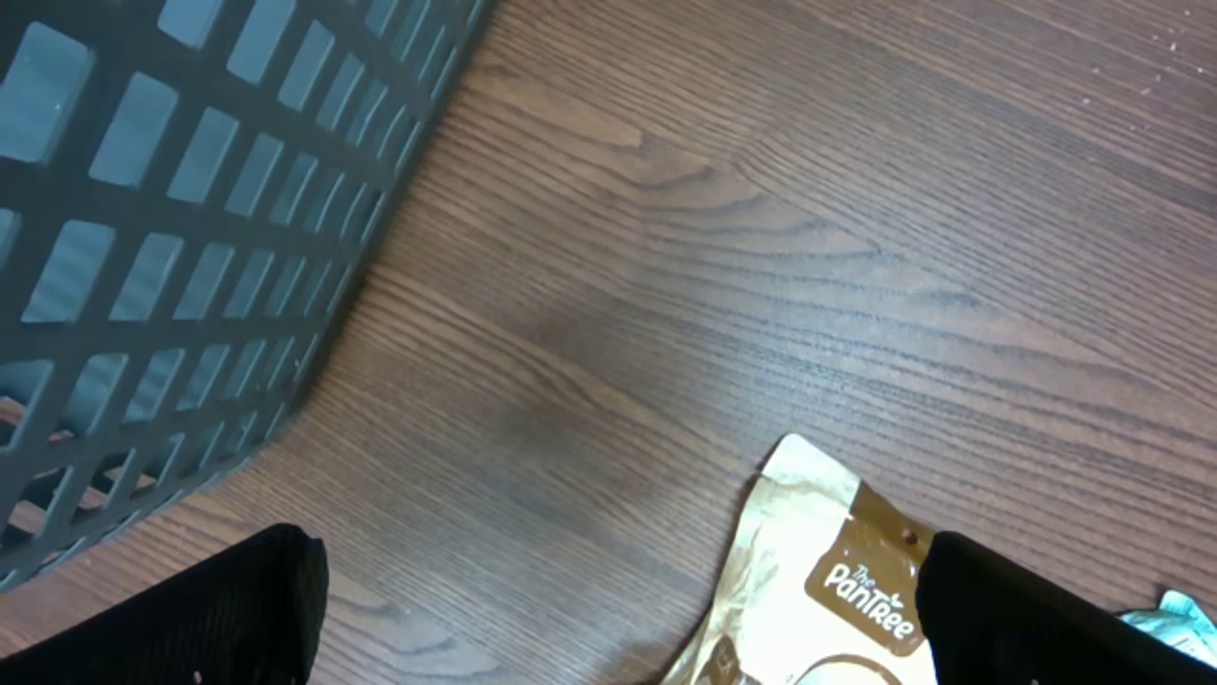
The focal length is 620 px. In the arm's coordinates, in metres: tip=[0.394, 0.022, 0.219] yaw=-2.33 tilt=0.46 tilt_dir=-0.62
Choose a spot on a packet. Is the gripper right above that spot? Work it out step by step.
Packet: pixel (809, 625)
Spot straight below the gripper: (638, 410)
Error right in the picture ~ 0.084 m
Error up in the picture ~ -0.100 m
Picture right, in the arm's axes = (cos(yaw), sin(yaw)) = (cos(-2.33), sin(-2.33)) = (-0.688, -0.725)
Picture up, in the arm's axes = (-sin(yaw), cos(yaw)) = (0.725, -0.688)
Move = error right * picture right + error up * picture up = 0.084 * (-0.688, -0.725) + (-0.100) * (0.725, -0.688) = (-0.130, 0.008) m
Target = tip + move = (0.394, 0.022) + (-0.130, 0.008) = (0.264, 0.030) m
Distance to move = sqrt((-0.130)**2 + 0.008**2) = 0.130 m
Lined up (within 0.02 m)? 0.130 >= 0.02, so no
